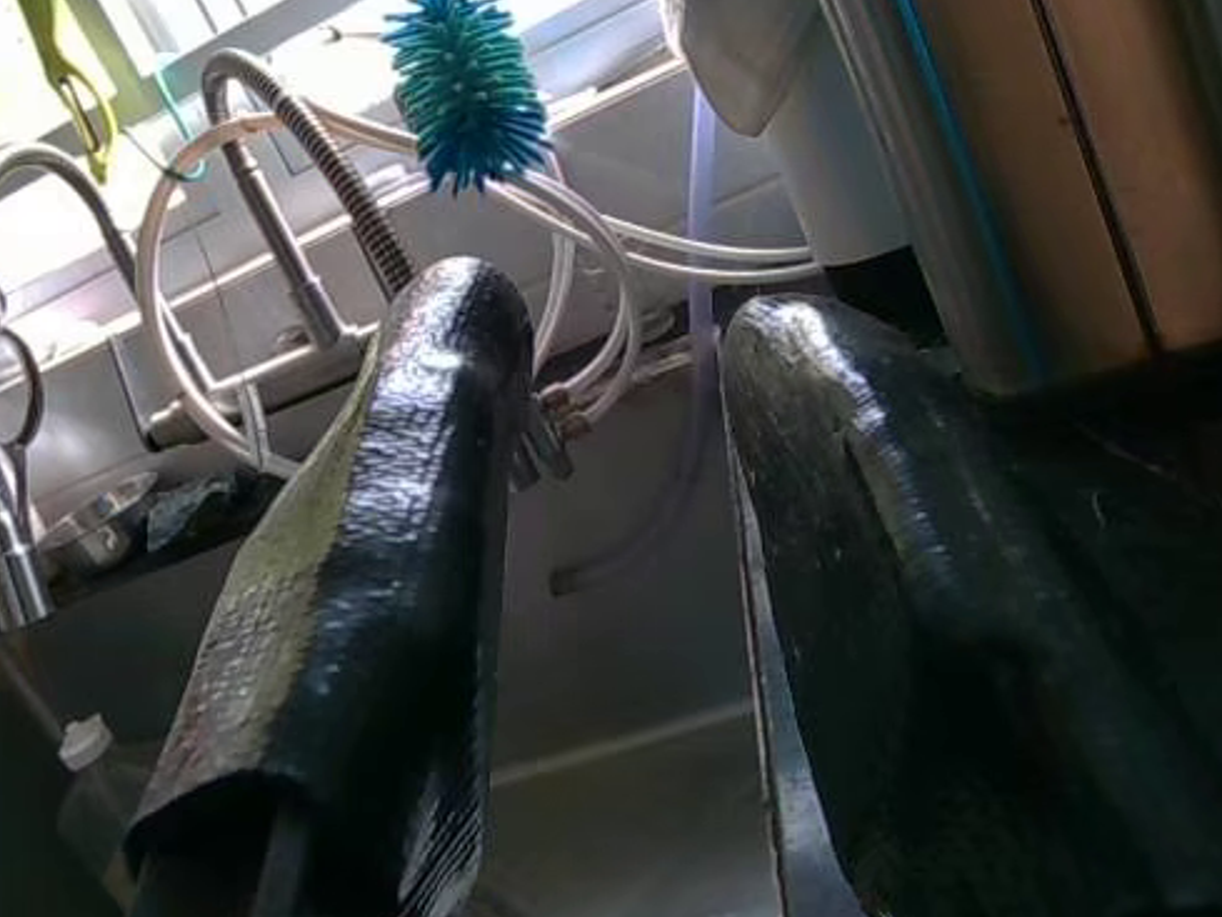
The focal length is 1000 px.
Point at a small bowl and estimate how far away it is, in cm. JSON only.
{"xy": [91, 543], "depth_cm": 54.4}
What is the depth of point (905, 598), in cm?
6.1
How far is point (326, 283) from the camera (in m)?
0.601
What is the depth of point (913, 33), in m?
0.276
